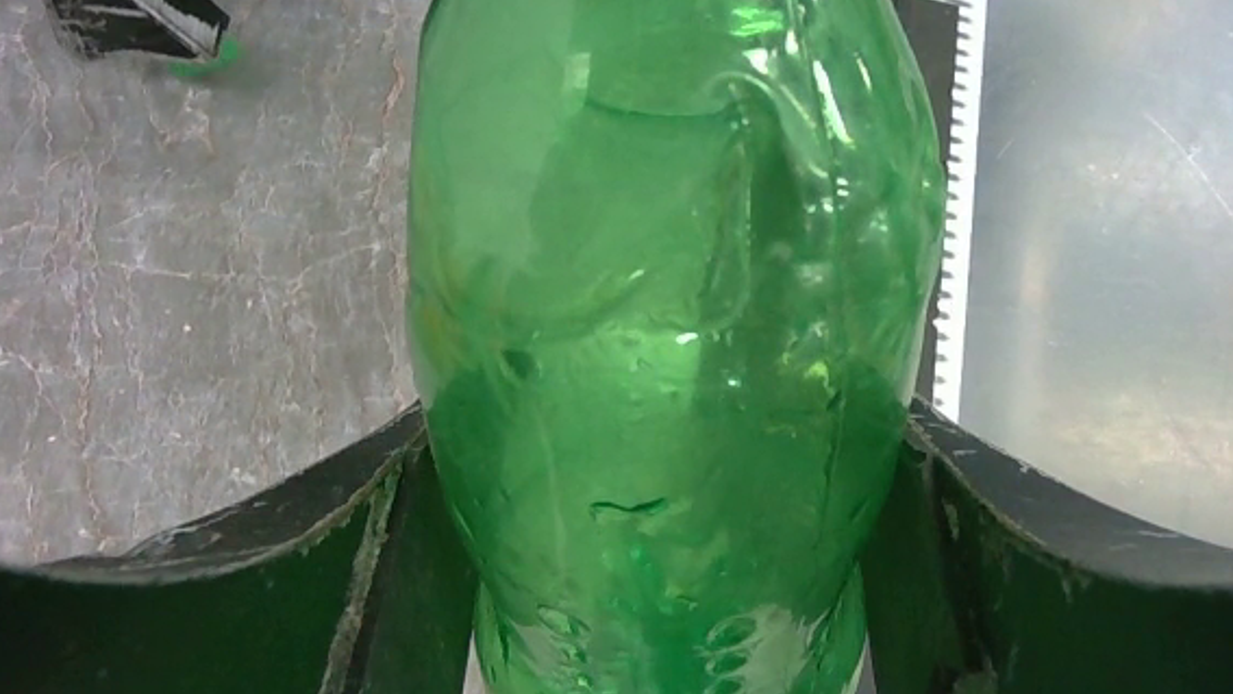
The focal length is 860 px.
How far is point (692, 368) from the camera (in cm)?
8.0
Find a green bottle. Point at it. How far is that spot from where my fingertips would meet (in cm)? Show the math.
Where the fingertips would meet: at (673, 383), depth ≈ 14.9 cm
Green bottle: at (679, 179), depth ≈ 7.4 cm
Forward = object depth - fingertip depth = 7.4 - 14.9 = -7.5 cm
Right of the fingertips ≈ 0.2 cm
Down from the fingertips ≈ -2.8 cm
Straight-line distance = √(forward² + right² + down²) = √((-7.5)² + 0.2² + (-2.8)²) = 8.0 cm
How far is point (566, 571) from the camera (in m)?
0.092
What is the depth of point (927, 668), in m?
0.096
